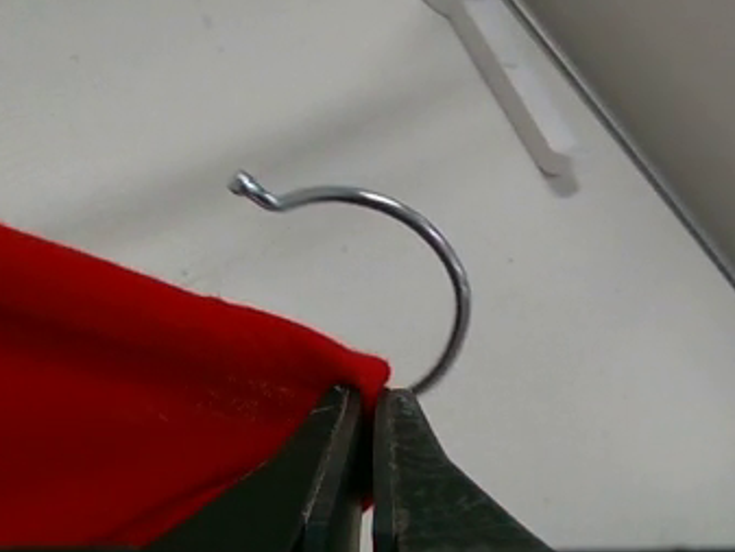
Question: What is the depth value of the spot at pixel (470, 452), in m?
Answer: 0.50 m

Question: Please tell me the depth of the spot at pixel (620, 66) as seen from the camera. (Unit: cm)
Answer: 73 cm

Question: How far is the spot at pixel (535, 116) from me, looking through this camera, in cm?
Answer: 63 cm

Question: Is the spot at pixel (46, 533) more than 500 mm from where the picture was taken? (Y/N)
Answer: N

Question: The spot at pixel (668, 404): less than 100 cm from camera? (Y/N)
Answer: Y

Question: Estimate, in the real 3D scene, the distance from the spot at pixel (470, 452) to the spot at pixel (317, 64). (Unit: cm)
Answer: 28 cm

